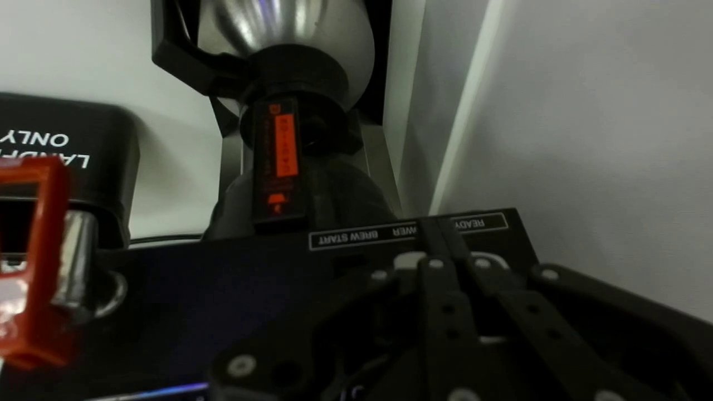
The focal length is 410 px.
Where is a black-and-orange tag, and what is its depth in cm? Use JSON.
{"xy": [281, 161], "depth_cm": 20.2}
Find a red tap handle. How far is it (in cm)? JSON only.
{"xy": [39, 268], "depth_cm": 12.1}
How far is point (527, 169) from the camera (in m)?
0.308
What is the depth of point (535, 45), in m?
0.276
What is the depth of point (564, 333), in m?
0.089
